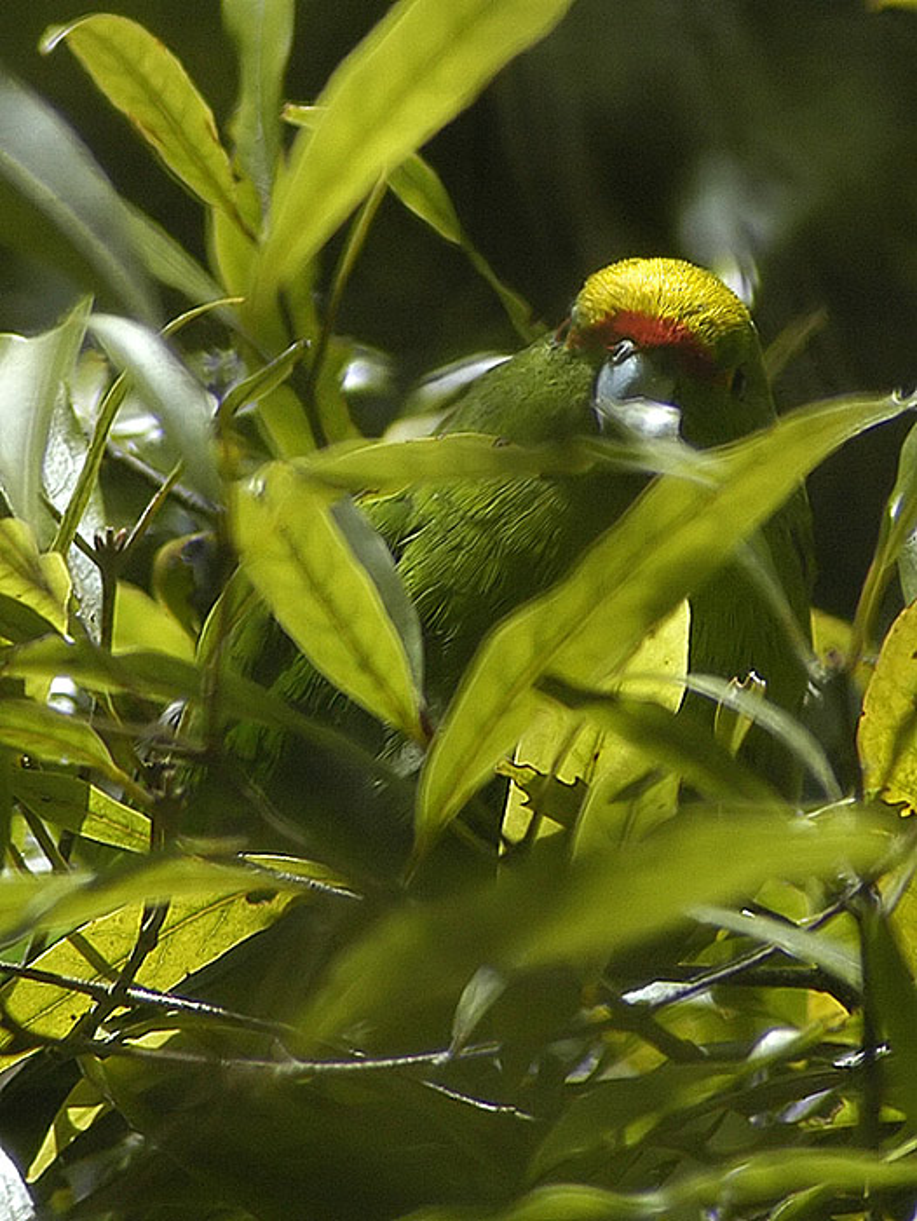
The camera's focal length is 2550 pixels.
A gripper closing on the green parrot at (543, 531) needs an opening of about 7 cm.
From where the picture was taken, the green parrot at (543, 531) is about 37 cm away.
